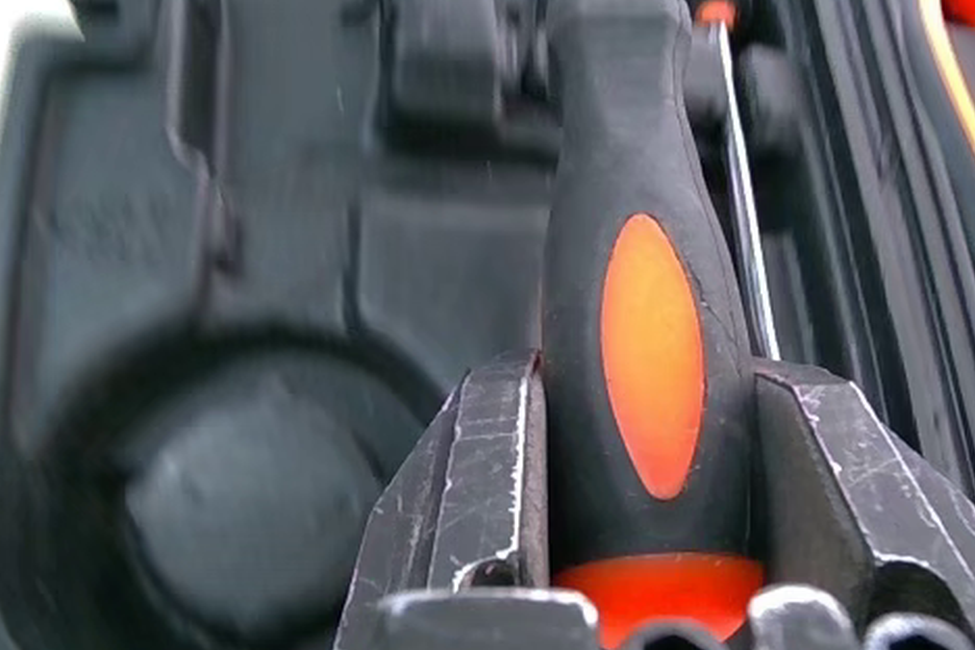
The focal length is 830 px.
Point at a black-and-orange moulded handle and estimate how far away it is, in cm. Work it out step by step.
Pixel: (630, 330)
Opposite edges: (543, 317), (741, 308)
Span in the image = sqrt((741 - 543)**2 + (317 - 308)**2) = 198 px
Actual span ~ 2.2 cm
Distance = focal length * actual span / span in the image = 830 * 2.2 / 198 = 9.2 cm
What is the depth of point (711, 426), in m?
0.083
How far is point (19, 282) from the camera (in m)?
0.110
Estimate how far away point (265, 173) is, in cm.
14.2
